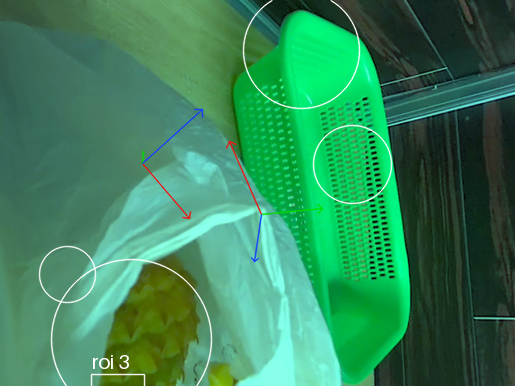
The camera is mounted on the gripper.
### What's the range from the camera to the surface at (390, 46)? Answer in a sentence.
From where the picture was taken, the surface at (390, 46) is about 70.9 centimeters away.

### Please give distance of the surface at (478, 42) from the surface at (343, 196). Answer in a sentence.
The real-world distance between the surface at (478, 42) and the surface at (343, 196) is approximately 28.3 centimeters.

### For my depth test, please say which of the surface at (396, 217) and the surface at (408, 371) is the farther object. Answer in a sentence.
Comparing how far the surface at (396, 217) and the surface at (408, 371) are from the camera, the farther is the surface at (408, 371).

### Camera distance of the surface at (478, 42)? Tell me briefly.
The scene depth at the surface at (478, 42) is 70.5 centimeters.

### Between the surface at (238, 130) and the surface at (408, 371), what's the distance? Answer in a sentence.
The surface at (238, 130) and the surface at (408, 371) are 50.4 centimeters apart.

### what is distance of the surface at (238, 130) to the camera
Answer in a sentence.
Seen from the camera, the surface at (238, 130) lies at a depth of 52.3 centimeters.

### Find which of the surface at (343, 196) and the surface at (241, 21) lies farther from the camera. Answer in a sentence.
Out of the surface at (343, 196) and the surface at (241, 21), the one further from the camera is the surface at (343, 196).

